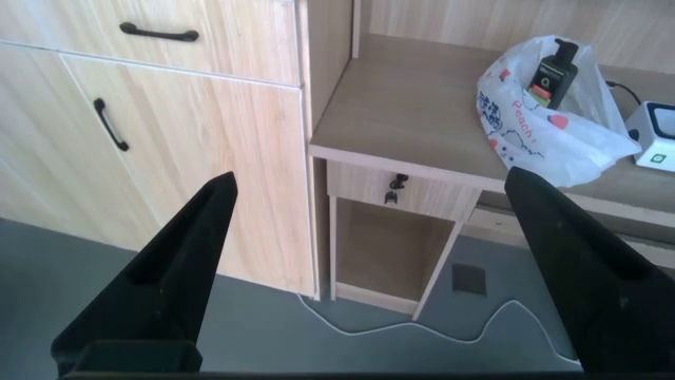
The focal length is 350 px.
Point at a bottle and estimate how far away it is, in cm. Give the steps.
Position in the image: (551, 76)
Endpoints: (540, 64), (571, 81)
Size in the image = sqrt((571 - 540)**2 + (81 - 64)**2) = 35 px
Real size ~ 5.8 cm
Depth = focal length * real size / size in the image = 350 * 5.8 / 35 = 58.0 cm
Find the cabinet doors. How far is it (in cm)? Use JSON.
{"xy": [158, 148], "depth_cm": 65.4}
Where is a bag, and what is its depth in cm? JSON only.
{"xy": [527, 127], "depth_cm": 50.7}
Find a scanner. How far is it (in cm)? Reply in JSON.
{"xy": [659, 132], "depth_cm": 53.0}
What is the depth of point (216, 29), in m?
0.46
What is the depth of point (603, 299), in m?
0.08
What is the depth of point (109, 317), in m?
0.07
